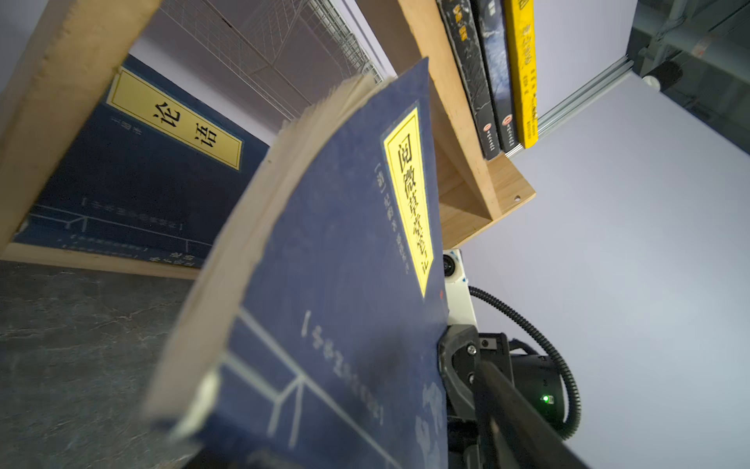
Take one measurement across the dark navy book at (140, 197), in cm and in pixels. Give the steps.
Physical span ≈ 13.5 cm
Edges: (104, 254), (201, 102)
Span in the image = sqrt((201 - 104)^2 + (254 - 102)^2) = 180 px
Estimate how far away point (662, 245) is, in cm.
58.1
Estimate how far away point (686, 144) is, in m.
0.61
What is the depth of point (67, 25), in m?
0.08
